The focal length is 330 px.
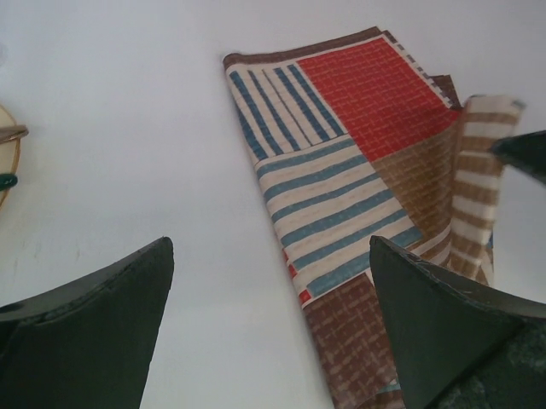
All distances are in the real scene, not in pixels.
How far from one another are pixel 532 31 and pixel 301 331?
0.647 meters

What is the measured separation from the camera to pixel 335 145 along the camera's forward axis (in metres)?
0.390

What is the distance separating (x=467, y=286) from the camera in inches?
3.54

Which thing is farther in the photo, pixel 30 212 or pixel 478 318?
pixel 30 212

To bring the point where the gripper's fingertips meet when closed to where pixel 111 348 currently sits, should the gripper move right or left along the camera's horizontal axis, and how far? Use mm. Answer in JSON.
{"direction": "left", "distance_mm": 44}

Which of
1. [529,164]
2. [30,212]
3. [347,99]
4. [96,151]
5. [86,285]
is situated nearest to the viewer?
[86,285]

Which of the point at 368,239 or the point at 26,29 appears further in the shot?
the point at 26,29

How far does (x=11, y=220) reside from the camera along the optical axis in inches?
11.60

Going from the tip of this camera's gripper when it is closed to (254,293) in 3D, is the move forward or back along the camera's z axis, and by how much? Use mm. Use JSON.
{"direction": "forward", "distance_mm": 150}

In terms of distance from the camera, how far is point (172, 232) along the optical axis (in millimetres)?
313

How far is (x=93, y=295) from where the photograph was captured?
0.281 feet

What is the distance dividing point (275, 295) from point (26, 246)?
222 mm

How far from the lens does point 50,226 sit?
0.298m

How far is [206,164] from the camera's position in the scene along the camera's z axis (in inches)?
13.81

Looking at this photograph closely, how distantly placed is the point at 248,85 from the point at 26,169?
25.3 centimetres

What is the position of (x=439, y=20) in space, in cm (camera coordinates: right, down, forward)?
(27.0, -30.3, 53.9)

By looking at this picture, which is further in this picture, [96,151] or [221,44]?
[221,44]

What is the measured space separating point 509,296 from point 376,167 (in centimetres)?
31.5

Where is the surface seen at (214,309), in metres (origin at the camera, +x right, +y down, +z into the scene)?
(-0.053, 0.091, 0.288)

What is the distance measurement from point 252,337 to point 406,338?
19.6cm

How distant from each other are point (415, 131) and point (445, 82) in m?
0.117

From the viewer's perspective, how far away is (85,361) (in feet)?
0.265

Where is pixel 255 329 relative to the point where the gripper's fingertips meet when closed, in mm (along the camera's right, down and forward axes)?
(-15, 89, 137)

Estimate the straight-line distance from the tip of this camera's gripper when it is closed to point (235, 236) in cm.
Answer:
17.6

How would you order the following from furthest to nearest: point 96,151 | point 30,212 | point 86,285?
1. point 96,151
2. point 30,212
3. point 86,285

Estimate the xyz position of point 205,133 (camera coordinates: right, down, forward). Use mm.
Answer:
(-78, -80, 369)

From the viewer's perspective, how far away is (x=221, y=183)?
0.344 meters
